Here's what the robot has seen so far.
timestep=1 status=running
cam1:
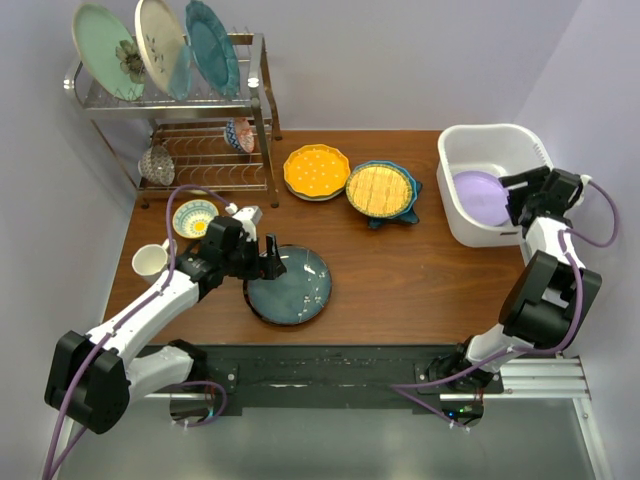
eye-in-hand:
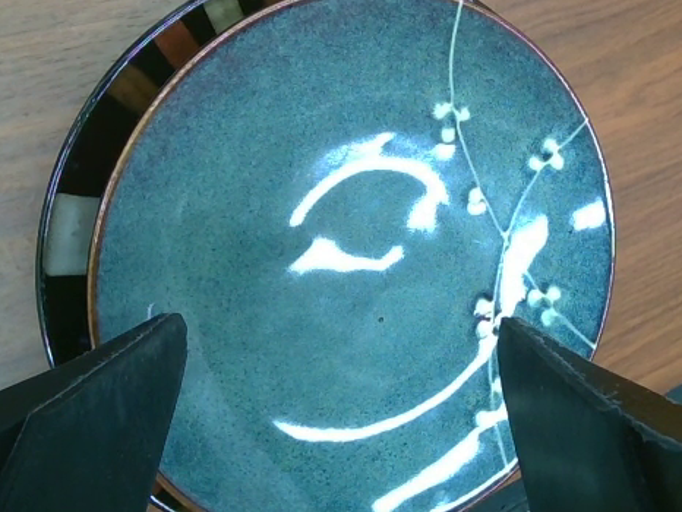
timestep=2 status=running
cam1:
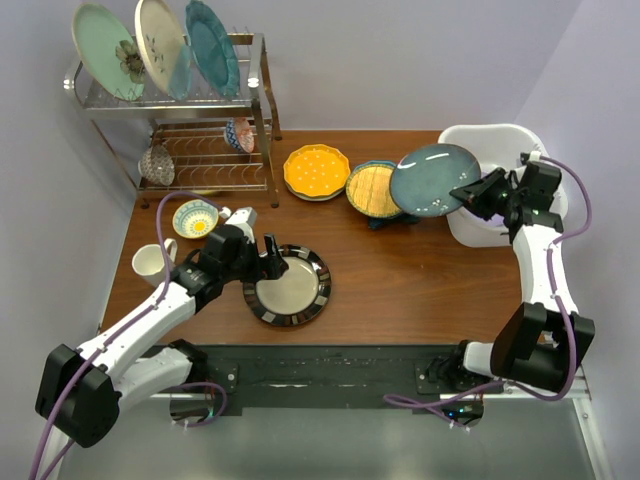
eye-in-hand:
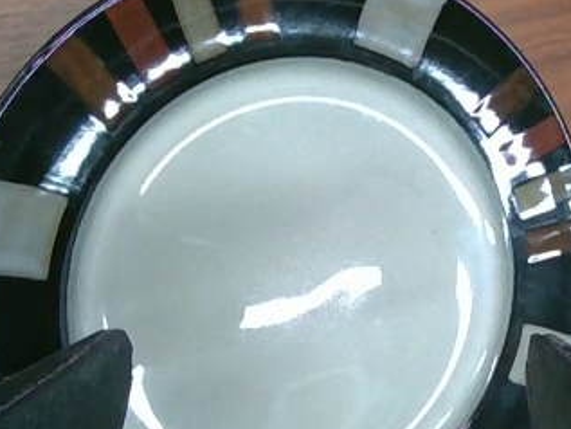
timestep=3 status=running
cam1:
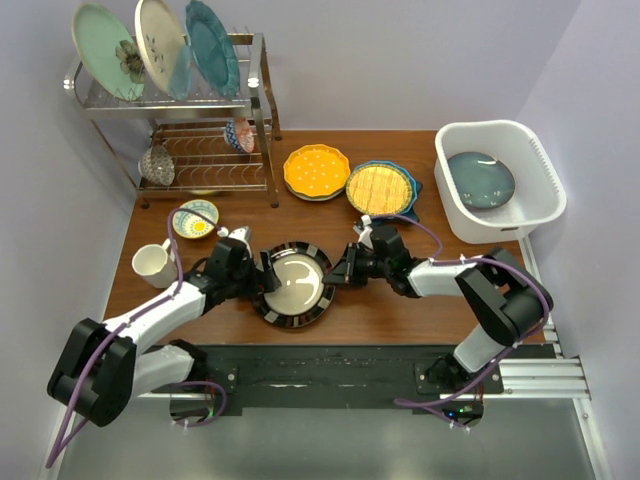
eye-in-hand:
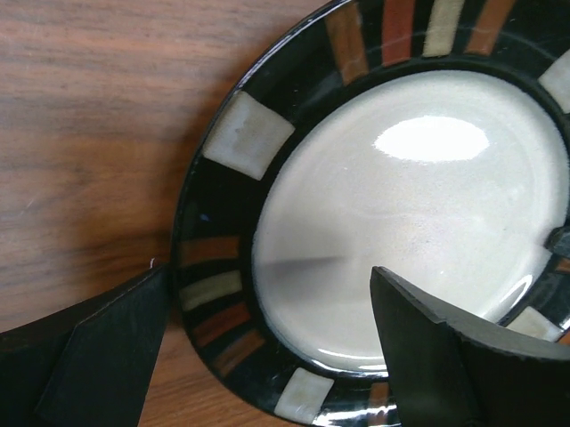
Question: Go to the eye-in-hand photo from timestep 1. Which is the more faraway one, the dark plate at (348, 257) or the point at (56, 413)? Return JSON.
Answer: {"result": "dark plate at (348, 257)"}

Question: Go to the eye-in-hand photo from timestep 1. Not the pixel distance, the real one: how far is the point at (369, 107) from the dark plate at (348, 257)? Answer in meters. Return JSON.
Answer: {"result_m": 0.058}

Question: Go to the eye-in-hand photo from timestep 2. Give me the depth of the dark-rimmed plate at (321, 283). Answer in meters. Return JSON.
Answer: {"result_m": 0.242}

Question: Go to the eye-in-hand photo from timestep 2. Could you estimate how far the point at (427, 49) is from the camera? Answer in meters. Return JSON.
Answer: {"result_m": 0.238}

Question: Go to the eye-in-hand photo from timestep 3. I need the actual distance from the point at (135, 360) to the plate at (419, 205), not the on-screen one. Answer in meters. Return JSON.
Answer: {"result_m": 0.137}

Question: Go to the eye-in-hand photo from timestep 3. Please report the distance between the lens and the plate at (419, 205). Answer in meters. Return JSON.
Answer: {"result_m": 0.169}

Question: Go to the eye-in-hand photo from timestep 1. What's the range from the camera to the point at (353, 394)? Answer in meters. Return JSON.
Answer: {"result_m": 0.231}

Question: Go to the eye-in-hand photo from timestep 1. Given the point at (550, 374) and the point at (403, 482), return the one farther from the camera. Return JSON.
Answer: {"result": "point at (403, 482)"}

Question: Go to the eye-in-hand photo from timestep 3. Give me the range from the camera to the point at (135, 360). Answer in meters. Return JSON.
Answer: {"result_m": 0.111}

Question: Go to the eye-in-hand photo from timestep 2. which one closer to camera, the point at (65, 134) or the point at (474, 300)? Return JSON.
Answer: {"result": "point at (65, 134)"}

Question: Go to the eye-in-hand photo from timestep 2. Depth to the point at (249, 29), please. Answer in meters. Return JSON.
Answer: {"result_m": 0.220}

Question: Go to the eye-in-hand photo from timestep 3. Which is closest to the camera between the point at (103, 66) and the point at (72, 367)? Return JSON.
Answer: {"result": "point at (72, 367)"}

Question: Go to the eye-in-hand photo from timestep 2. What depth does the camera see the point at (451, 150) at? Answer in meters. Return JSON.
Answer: {"result_m": 0.252}

